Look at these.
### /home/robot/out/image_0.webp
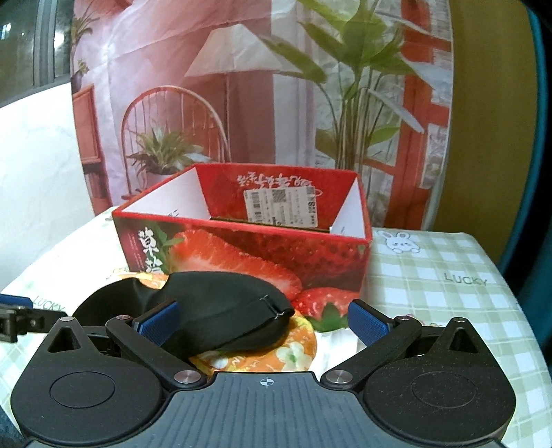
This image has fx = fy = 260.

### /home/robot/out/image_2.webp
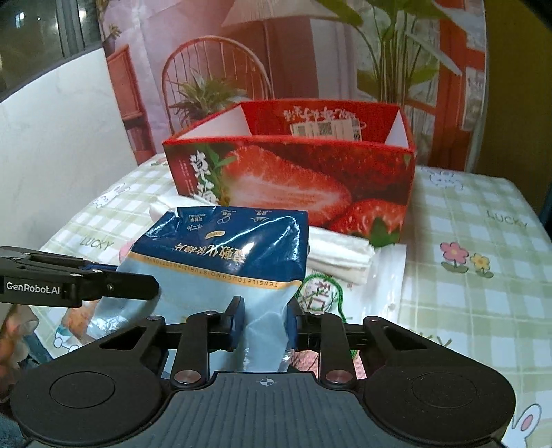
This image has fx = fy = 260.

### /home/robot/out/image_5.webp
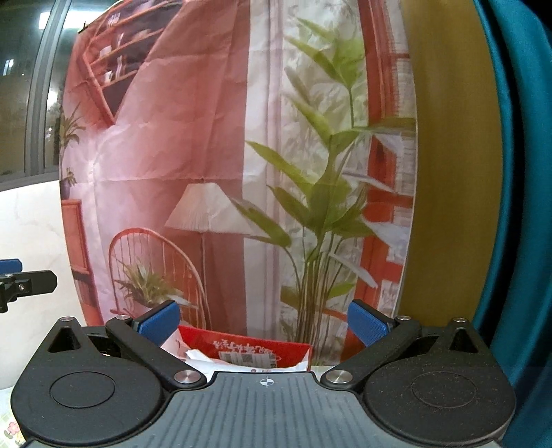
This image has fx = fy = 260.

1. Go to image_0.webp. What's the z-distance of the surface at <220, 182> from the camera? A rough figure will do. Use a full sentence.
From the lens, the surface at <220, 182> is about 0.48 meters away.
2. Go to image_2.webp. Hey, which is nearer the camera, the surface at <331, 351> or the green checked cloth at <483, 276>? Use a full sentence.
Of the surface at <331, 351> and the green checked cloth at <483, 276>, the one in front from the camera's view is the surface at <331, 351>.
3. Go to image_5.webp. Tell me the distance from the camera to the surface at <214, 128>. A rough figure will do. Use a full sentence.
The depth at the surface at <214, 128> is 0.58 meters.
